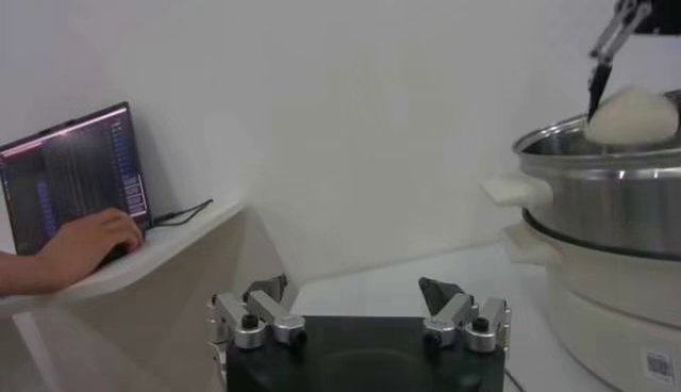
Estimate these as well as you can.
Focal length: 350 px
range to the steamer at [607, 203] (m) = 0.241
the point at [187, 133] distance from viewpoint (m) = 0.694
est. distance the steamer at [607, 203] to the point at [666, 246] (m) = 0.040
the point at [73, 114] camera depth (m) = 0.736
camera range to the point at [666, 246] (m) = 0.219
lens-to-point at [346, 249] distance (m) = 0.682
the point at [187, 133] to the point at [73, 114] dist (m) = 0.269
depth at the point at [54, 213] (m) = 0.737
